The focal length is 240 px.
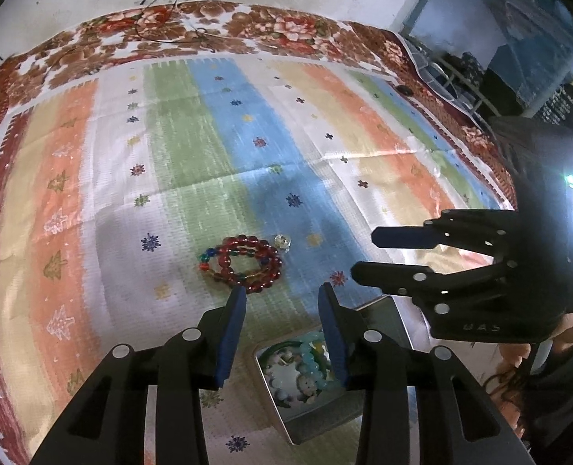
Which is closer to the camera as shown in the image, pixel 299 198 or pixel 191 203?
pixel 191 203

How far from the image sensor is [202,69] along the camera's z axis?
437 mm

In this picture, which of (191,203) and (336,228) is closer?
(191,203)

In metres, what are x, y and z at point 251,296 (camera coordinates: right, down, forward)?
(-0.038, 0.069, 0.251)

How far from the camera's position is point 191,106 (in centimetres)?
36.3

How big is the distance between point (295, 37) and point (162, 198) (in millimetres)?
818

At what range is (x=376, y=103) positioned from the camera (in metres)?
0.595

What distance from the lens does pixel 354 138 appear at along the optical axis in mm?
449

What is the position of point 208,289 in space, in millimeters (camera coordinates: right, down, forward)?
(-81, 60, 239)

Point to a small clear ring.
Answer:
[284, 241]

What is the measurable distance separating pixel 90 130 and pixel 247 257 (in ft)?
1.137

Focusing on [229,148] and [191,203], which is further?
[229,148]

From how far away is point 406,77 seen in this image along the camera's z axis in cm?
85.8

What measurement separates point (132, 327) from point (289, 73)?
630mm

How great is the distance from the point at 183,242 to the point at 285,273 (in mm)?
122

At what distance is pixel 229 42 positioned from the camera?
1.810ft

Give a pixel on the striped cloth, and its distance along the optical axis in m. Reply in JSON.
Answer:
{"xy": [183, 138], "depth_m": 0.322}

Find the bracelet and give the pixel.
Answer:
(244,263)

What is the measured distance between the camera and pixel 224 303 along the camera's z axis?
238 millimetres

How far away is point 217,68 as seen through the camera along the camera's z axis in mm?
452
